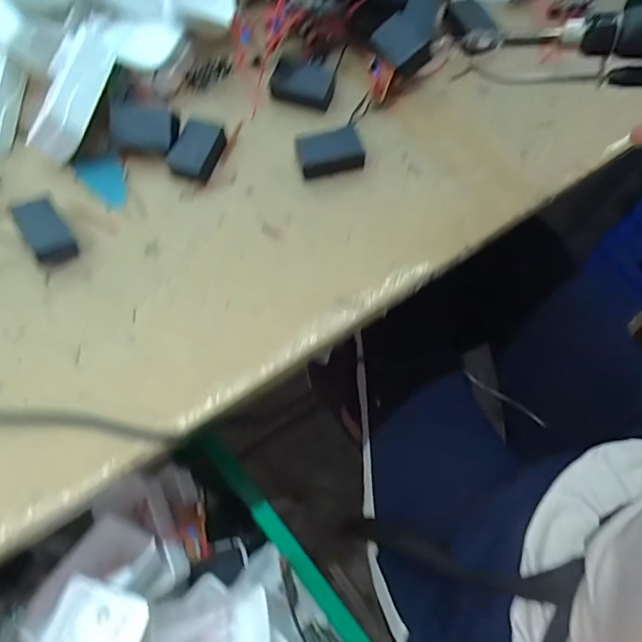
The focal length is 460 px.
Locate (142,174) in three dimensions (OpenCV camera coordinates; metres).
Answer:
(-0.135, -0.111, 0.347)

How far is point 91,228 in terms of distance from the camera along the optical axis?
13.06 inches

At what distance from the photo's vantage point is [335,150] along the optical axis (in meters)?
0.339

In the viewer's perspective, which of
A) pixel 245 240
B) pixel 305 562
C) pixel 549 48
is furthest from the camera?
pixel 305 562

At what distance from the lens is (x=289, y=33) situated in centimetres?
37.6

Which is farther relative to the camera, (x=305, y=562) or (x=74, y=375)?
(x=305, y=562)

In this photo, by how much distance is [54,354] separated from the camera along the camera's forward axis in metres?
0.293

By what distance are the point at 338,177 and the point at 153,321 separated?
0.171 metres

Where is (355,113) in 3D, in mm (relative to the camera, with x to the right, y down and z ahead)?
(28, -165, 364)

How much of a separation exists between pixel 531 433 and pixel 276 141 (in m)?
0.353

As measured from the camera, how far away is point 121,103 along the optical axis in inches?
13.56

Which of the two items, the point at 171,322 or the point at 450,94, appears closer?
the point at 171,322

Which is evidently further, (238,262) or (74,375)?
(238,262)

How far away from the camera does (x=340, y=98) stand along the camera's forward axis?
0.378 meters

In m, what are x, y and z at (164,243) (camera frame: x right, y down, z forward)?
(-0.112, -0.056, 0.328)

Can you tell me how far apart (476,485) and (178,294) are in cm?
31.9

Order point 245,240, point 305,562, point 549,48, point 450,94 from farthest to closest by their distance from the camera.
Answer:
point 305,562 → point 450,94 → point 245,240 → point 549,48

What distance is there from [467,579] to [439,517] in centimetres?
9.4

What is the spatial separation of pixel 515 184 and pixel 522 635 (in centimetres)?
31.2

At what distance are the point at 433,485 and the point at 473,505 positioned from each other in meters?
0.039

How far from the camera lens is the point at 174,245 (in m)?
0.329

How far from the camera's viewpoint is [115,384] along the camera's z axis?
28.6cm

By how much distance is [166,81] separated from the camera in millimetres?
364
